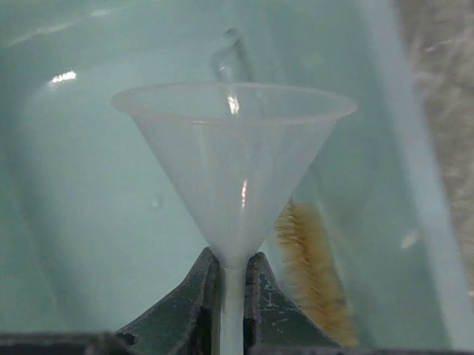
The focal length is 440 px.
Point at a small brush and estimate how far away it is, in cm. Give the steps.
Location: (300, 233)
Edges: (291, 283), (335, 269)
Size in pixels = sqrt((335 - 291)^2 + (283 - 269)^2) = 46 px
Actual size: about 2.5 cm
Distance = focal length * actual size / size in pixels = 440 * 2.5 / 46 = 23.9 cm
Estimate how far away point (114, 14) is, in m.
0.257
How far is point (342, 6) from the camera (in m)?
0.138
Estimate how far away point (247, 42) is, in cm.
25.6
